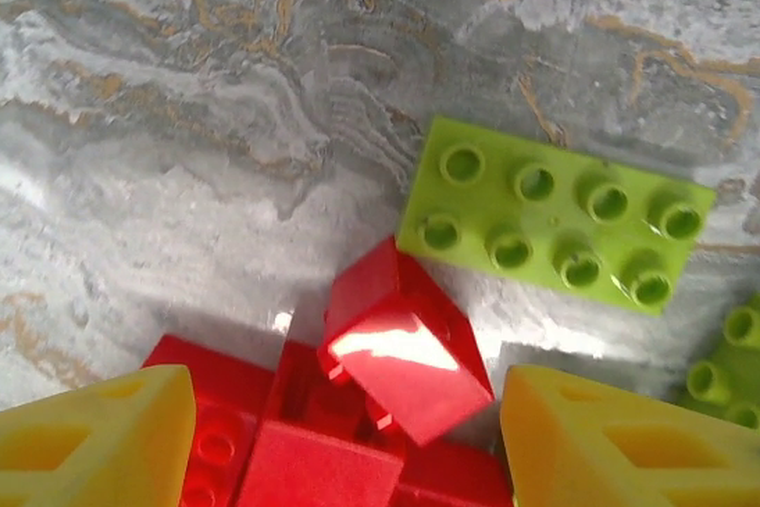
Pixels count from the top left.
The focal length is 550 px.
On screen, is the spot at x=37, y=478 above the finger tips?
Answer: No.
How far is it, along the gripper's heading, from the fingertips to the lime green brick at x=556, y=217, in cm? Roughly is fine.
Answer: That'd be 4 cm.
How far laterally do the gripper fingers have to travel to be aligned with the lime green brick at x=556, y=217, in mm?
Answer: My estimate is 46 mm to the right.
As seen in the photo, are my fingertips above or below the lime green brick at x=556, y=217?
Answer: The fingertips appear below the lime green brick at x=556, y=217 in the photo.
